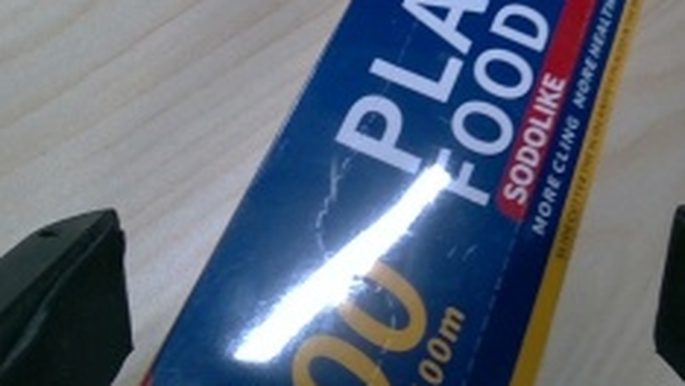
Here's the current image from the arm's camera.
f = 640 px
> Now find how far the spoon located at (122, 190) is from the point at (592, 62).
No spoon in this image.
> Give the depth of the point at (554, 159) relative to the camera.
10.3 cm.
